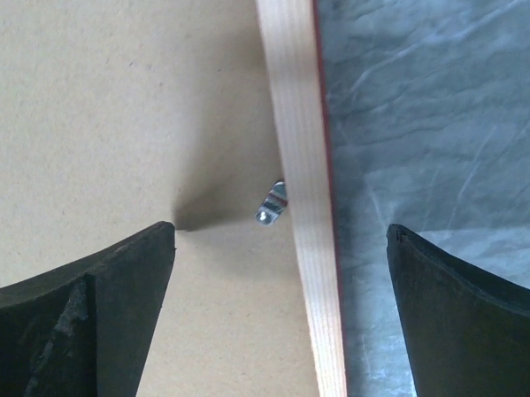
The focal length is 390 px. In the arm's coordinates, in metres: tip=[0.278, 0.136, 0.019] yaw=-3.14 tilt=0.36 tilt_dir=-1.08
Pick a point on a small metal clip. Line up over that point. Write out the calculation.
Small metal clip: at (274, 202)
Spot straight below the gripper: (282, 220)
Gap right in the picture ≈ -0.003 m
Gap up in the picture ≈ 0.008 m
Picture right, in the arm's axes = (cos(yaw), sin(yaw)) = (cos(-3.14), sin(-3.14)) = (-1.000, -0.002)
Picture up, in the arm's axes = (-sin(yaw), cos(yaw)) = (0.002, -1.000)
Move = gap right × picture right + gap up × picture up = -0.003 × (-1.000, -0.002) + 0.008 × (0.002, -1.000) = (0.003, -0.008) m
New position = tip + move = (0.278, 0.136) + (0.003, -0.008) = (0.281, 0.128) m
Length of the move = √(0.003² + (-0.008)²) = 0.009 m
Lined up before moving (within 0.02 m)? 0.009 < 0.02, so yes
